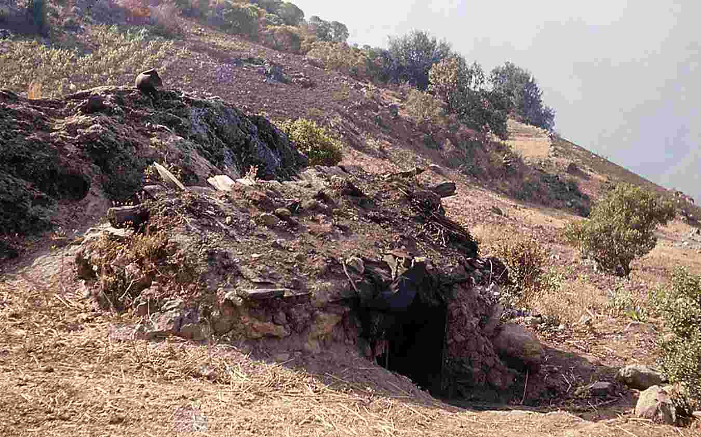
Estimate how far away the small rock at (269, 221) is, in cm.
491.0
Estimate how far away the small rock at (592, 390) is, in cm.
491.8
